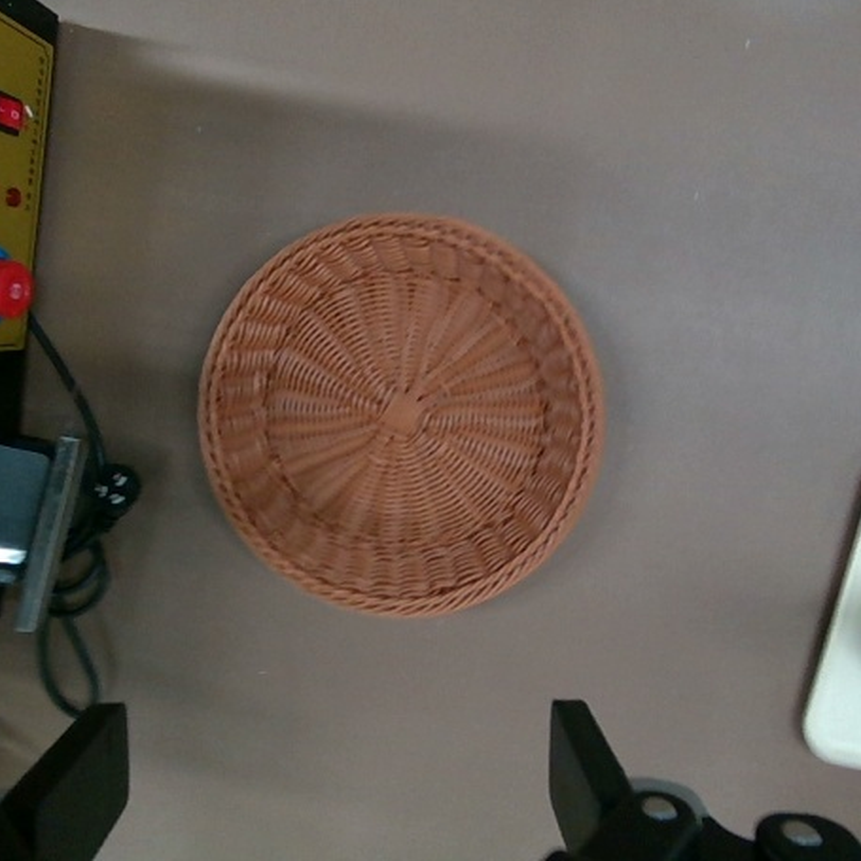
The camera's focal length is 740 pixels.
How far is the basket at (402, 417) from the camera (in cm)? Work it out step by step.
Real size ≈ 29.0 cm
Edges: (199, 414), (602, 414)
Size in the image = 602 - 199 = 403 px
Depth = focal length · real size / size in the image = 740 · 29.0 / 403 = 53.3 cm
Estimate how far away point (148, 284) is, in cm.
57.4
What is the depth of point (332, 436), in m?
0.567
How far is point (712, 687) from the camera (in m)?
0.595
